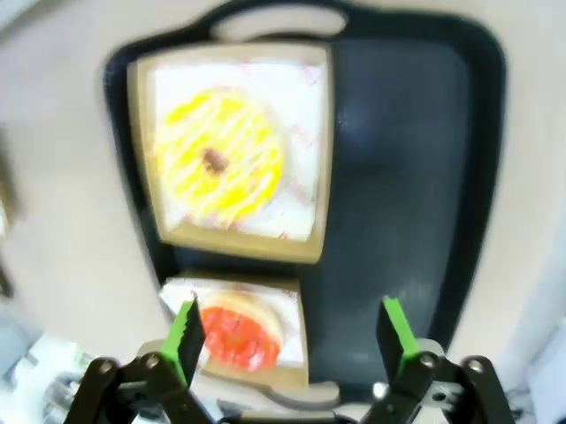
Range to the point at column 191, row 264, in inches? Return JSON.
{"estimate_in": 12.3}

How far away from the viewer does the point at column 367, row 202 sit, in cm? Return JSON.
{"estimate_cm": 23.6}

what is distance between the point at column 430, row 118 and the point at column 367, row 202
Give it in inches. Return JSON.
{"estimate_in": 3.1}

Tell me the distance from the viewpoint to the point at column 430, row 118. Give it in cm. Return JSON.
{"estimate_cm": 19.6}

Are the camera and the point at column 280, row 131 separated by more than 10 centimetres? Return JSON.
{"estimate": true}

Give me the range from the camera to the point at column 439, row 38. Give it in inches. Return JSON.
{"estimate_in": 6.5}

